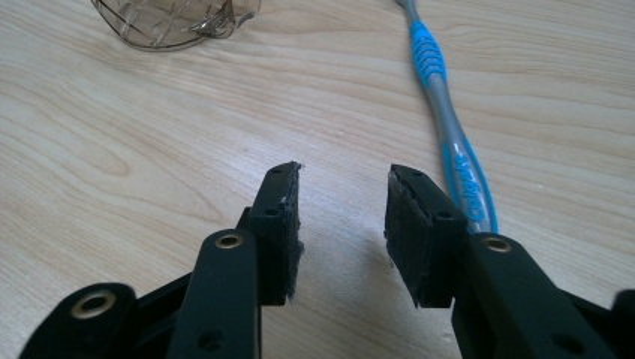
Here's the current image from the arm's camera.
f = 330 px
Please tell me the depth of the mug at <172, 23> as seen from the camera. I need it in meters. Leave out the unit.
0.166

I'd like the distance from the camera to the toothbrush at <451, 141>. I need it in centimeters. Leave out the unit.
12.9

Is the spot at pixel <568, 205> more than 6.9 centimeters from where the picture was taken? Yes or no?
yes

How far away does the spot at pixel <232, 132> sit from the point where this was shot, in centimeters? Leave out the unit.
14.6

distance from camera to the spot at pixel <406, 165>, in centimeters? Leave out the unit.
13.5

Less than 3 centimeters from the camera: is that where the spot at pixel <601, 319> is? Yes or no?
no

